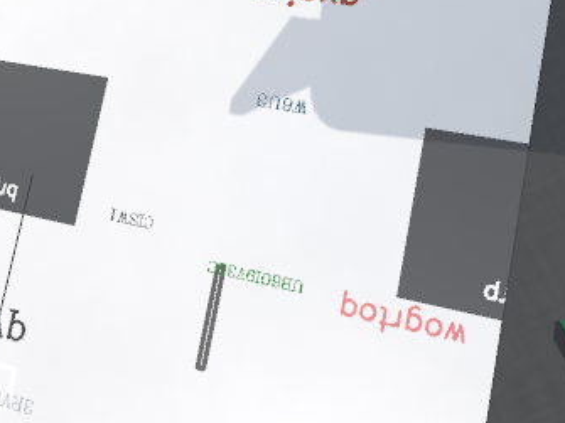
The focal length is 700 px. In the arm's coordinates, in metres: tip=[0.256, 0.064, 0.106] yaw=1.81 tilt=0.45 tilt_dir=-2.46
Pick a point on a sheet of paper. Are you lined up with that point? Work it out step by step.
Sheet of paper: at (245, 117)
Spot straight below the gripper: (347, 290)
Error right in the picture ≈ -0.035 m
Error up in the picture ≈ 0.057 m
Picture right, in the arm's axes = (cos(yaw), sin(yaw)) = (cos(1.81), sin(1.81)) = (-0.237, 0.972)
Picture up, in the arm's axes = (-sin(yaw), cos(yaw)) = (-0.972, -0.237)
Move = error right · picture right + error up · picture up = -0.035 · (-0.237, 0.972) + 0.057 · (-0.972, -0.237) = (-0.047, -0.048) m
Target = tip + move = (0.256, 0.064) + (-0.047, -0.048) = (0.209, 0.016) m
Length of the move = √((-0.047)² + (-0.048)²) = 0.067 m
Lined up (within 0.02 m)? 0.067 ≥ 0.02, so no
